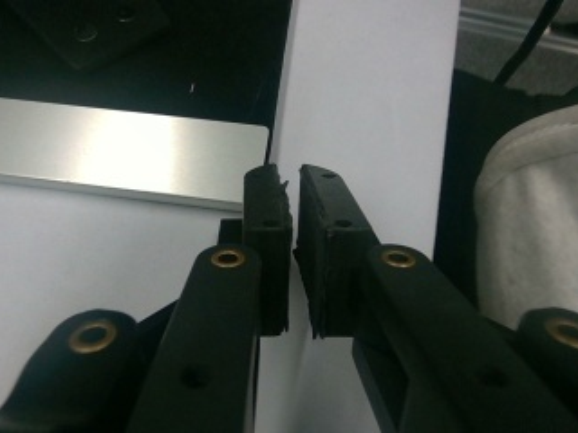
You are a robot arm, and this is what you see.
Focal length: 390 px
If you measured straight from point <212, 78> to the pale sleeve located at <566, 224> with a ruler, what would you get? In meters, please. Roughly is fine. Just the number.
0.15
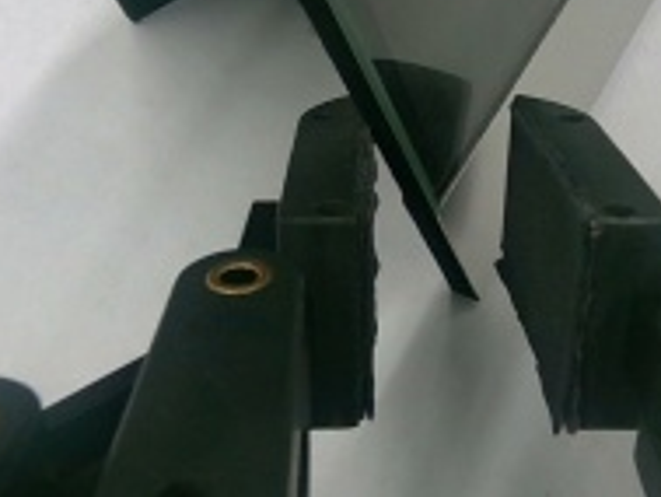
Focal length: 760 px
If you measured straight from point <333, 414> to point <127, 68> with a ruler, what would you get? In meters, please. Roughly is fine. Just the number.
0.10
